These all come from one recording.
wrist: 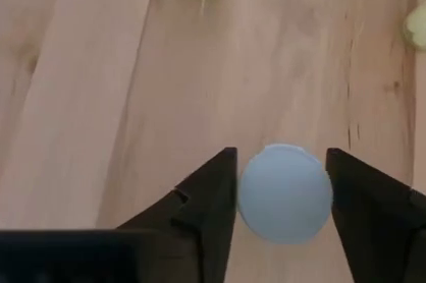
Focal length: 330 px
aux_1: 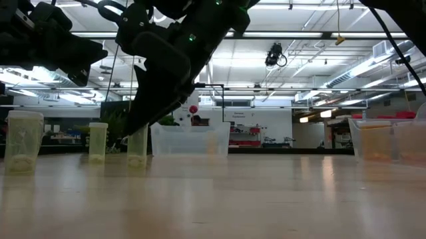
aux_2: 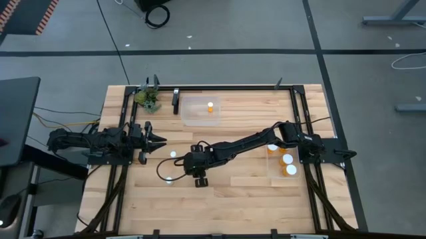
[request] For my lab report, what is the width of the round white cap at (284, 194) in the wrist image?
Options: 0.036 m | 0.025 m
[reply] 0.025 m
